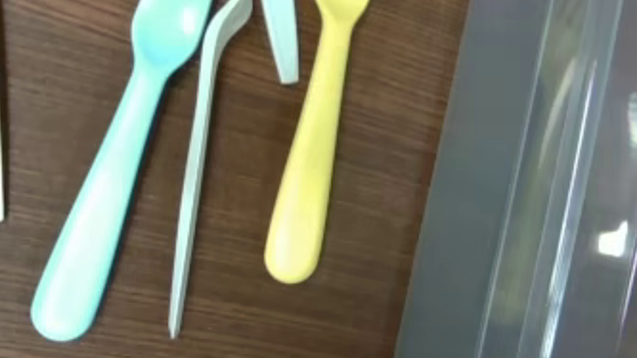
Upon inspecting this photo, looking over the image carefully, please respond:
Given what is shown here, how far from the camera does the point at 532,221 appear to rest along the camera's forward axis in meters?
0.203

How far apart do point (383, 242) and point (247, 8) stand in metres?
0.109

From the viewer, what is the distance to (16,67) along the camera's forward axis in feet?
0.719

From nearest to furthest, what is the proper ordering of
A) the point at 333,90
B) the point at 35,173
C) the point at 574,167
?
the point at 574,167
the point at 35,173
the point at 333,90

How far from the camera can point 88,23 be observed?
227 mm

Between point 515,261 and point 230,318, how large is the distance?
4.26 inches

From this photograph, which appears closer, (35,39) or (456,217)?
(35,39)

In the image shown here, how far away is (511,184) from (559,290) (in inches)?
3.41

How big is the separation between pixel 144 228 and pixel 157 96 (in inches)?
1.95

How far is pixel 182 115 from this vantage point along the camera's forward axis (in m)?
0.237

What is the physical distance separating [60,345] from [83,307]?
18 millimetres

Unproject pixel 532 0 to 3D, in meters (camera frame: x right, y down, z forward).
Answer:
(0.096, -0.080, 0.287)

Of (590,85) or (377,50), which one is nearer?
(590,85)

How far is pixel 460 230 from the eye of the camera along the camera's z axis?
10.72 inches

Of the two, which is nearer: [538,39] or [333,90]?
[333,90]

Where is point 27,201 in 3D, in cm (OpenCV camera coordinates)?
(-10.5, 0.8, 21.8)

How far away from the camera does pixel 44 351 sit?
0.218 m

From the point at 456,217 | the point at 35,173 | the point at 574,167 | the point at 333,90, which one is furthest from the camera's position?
the point at 456,217

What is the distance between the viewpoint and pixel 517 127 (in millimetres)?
281

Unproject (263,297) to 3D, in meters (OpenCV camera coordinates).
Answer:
(-0.022, 0.047, 0.244)

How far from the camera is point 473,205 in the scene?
27.5 centimetres

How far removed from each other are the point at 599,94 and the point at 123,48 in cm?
16.3

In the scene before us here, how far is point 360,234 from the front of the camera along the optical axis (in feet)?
0.846
